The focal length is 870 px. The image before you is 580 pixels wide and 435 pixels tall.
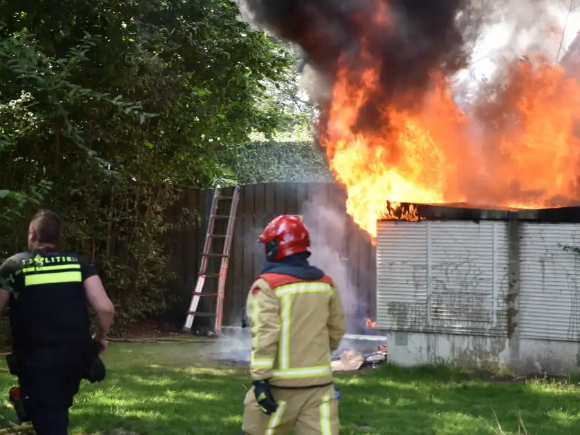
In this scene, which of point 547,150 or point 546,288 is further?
point 547,150

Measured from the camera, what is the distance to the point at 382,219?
32.3 feet

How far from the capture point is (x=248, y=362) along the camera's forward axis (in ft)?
33.5

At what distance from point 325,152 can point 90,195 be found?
357 centimetres

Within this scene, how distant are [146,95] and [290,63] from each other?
3.80 m

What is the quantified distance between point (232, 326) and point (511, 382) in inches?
227

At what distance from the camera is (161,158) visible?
526 inches

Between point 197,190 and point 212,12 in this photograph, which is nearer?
point 212,12

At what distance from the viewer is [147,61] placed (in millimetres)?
10552

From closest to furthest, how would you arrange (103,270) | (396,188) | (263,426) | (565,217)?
(263,426) < (565,217) < (396,188) < (103,270)

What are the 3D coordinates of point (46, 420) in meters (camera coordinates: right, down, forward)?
(-1.29, 1.07, 4.61)

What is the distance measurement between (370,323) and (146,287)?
13.4ft

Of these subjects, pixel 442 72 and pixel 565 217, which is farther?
pixel 442 72

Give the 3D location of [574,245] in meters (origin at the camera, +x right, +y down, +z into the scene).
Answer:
(2.90, 0.29, 8.90)

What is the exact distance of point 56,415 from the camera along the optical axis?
463 centimetres

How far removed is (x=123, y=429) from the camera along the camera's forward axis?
663 centimetres

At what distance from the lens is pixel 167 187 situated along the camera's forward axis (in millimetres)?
13700

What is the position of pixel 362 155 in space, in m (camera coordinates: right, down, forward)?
(0.93, -0.79, 11.20)

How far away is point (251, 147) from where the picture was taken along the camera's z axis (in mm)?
25779

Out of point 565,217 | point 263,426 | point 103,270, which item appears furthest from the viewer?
point 103,270

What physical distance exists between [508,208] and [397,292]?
1526mm

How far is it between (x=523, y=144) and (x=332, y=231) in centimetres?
303

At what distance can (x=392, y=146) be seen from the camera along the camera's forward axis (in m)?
11.1
